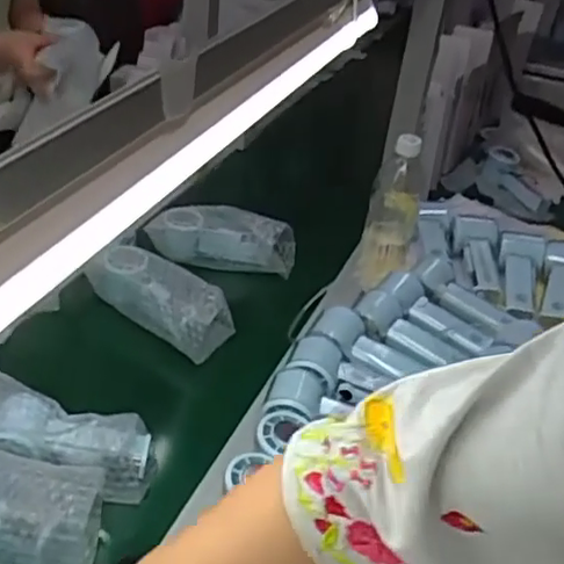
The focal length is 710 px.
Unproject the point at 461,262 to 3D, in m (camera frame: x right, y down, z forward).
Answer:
(0.244, -0.027, 0.994)

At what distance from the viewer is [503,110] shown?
1489 mm

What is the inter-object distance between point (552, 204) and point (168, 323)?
71.3 centimetres

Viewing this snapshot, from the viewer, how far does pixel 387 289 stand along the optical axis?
0.894m

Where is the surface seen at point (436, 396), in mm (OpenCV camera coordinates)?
(71, 52, 339)

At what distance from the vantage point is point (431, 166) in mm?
1197

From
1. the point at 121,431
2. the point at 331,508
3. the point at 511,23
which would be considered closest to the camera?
the point at 331,508

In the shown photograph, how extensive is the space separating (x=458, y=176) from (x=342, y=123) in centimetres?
38.8

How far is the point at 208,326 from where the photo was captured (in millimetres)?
808

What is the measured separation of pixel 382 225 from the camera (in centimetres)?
98.1

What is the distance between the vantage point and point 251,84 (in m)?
0.399

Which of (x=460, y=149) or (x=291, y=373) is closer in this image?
(x=291, y=373)

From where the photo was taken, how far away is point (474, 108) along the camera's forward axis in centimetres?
134.9

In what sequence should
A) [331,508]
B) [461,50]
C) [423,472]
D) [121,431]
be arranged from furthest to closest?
[461,50] → [121,431] → [331,508] → [423,472]

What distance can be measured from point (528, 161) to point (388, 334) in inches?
24.26

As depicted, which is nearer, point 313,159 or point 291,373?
point 291,373

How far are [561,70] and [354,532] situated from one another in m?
1.358

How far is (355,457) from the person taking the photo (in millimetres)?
349

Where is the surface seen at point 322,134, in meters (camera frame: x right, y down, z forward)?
(0.052, -0.192, 0.916)

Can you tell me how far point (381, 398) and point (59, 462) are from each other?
0.377 meters

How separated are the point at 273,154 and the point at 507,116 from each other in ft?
2.678

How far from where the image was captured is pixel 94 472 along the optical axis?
606mm

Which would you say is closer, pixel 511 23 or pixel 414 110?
pixel 414 110
